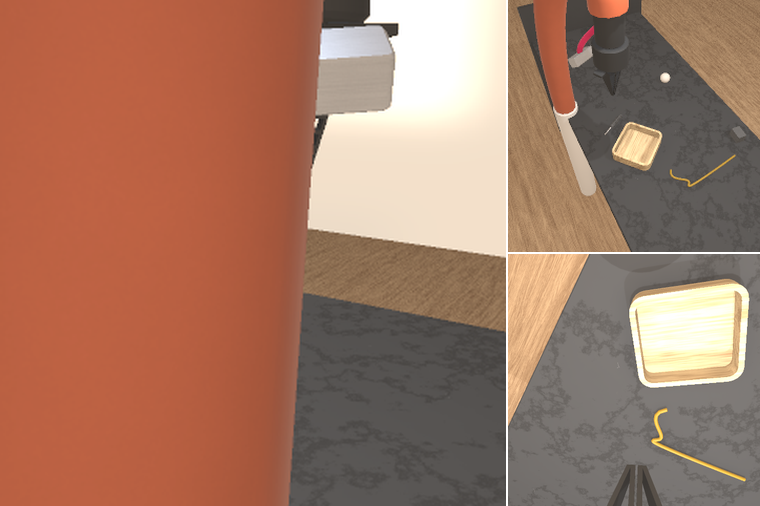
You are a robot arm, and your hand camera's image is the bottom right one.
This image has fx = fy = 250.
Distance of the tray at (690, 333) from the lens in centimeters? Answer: 36.7 centimetres, roughly.
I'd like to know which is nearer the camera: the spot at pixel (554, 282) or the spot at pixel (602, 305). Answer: The spot at pixel (602, 305) is in front.
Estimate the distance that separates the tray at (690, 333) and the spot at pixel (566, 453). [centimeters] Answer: I get 34.1 centimetres.
